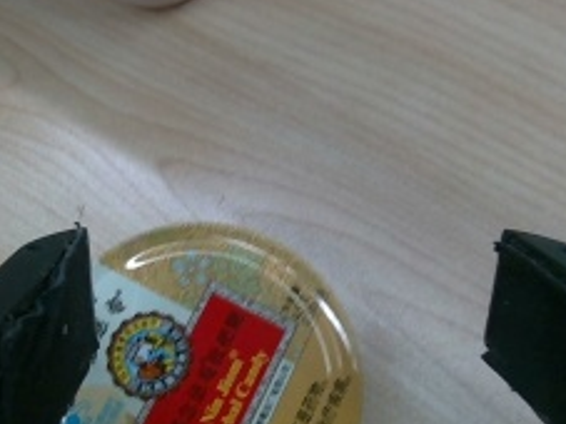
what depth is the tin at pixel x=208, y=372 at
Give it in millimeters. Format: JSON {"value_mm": 118}
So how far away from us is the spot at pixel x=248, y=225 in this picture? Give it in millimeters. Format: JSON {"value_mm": 151}
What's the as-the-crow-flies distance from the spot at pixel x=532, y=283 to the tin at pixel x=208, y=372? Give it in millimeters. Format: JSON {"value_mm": 68}
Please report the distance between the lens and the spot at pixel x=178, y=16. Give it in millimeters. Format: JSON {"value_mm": 173}
